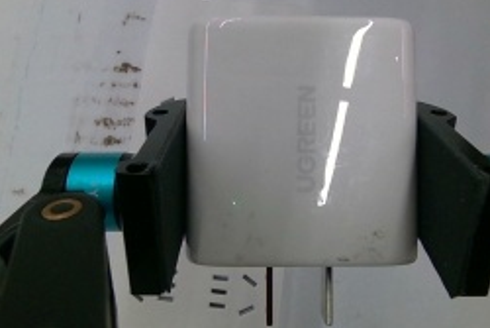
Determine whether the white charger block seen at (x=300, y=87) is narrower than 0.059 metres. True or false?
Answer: True.
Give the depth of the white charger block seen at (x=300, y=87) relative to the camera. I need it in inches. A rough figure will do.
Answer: 3
